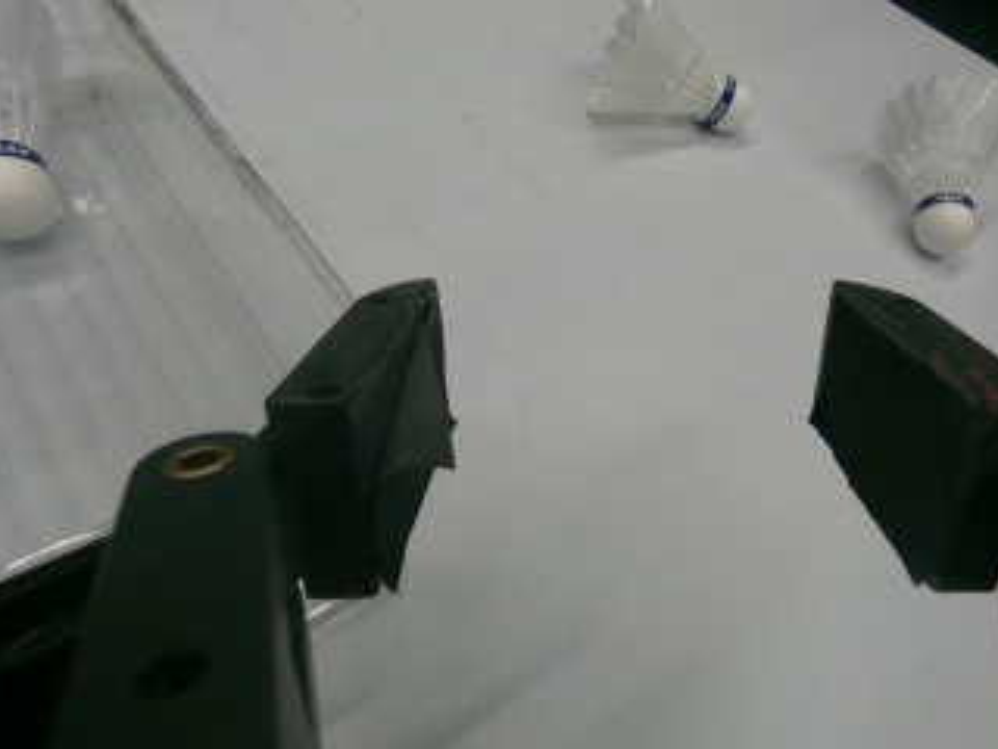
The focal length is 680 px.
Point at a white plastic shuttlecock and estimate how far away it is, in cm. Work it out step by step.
Pixel: (940, 129)
Endpoints: (878, 137), (981, 173)
Size in the image = sqrt((981 - 878)^2 + (173 - 137)^2) = 109 px
Actual size ≈ 5.2 cm
Depth = focal length * actual size / size in the image = 680 * 5.2 / 109 = 32.4 cm
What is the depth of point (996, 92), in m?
0.31
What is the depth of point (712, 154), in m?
0.34
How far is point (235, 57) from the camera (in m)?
0.31
